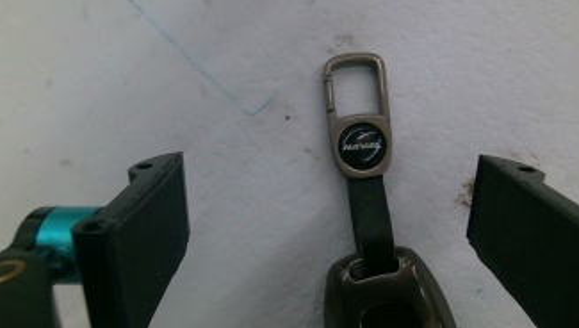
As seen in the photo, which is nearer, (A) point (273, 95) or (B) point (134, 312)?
(B) point (134, 312)

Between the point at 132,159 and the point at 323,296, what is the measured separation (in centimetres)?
8.6

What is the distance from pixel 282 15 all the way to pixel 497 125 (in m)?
0.086

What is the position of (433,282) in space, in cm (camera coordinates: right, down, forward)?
(4.5, 3.7, 12.2)

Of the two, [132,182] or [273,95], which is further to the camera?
[273,95]

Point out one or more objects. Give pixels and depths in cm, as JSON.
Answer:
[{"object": "key fob", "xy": [394, 312], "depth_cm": 11.8}]

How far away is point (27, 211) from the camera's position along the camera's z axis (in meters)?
0.146

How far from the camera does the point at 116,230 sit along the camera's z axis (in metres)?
0.068

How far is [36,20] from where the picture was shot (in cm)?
14.8

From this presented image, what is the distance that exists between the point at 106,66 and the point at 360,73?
95 millimetres

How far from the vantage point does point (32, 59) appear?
14.8 cm

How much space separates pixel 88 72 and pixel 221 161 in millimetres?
62

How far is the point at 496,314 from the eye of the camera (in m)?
0.133

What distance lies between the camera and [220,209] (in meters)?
0.141

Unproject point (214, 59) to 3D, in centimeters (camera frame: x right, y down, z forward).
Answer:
(-2.8, -3.9, 14.2)

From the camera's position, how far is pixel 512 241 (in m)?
0.084

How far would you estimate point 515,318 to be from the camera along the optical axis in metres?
0.133
